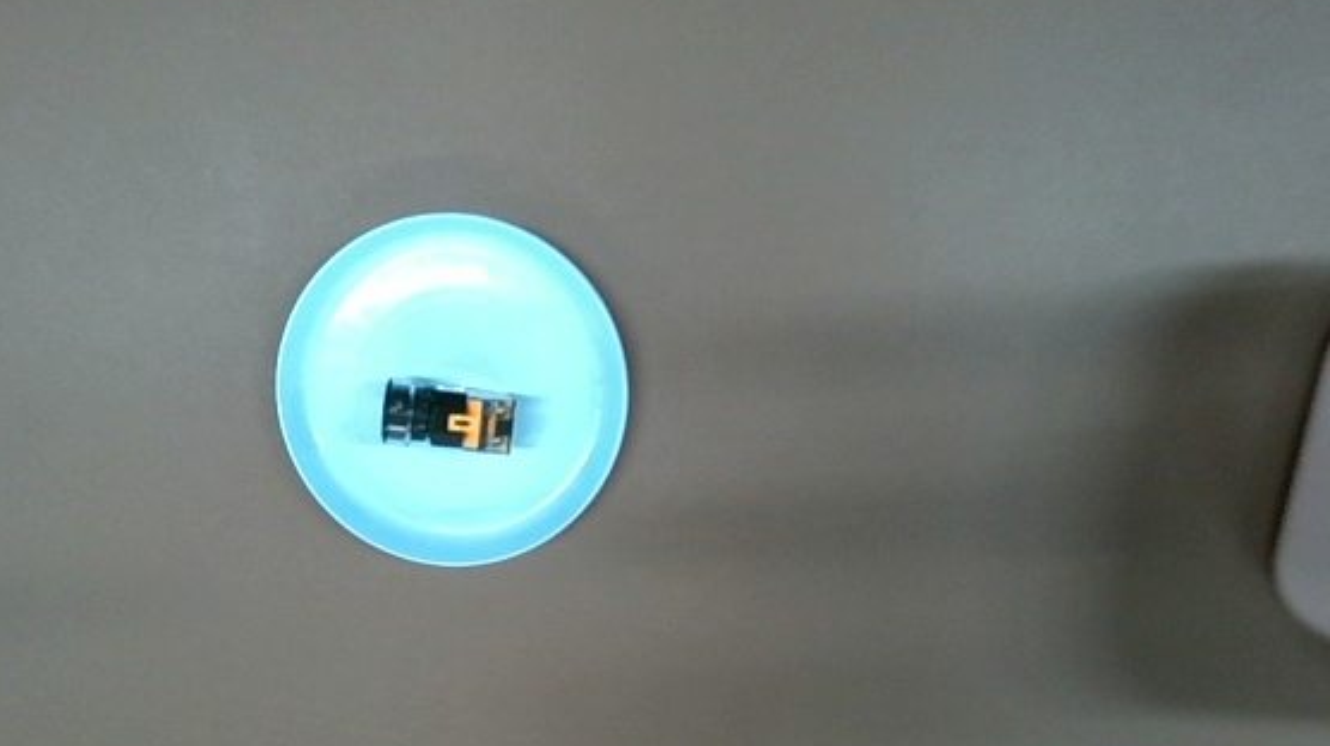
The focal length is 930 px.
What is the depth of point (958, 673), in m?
0.539
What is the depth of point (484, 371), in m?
0.498
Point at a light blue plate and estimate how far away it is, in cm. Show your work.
Location: (455, 300)
Opposite edges: (453, 213), (453, 565)
Size in the image = 565 - 213 = 352 px
Actual size ≈ 18.7 cm
Depth = focal length · actual size / size in the image = 930 · 18.7 / 352 = 49.4 cm
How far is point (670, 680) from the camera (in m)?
0.543
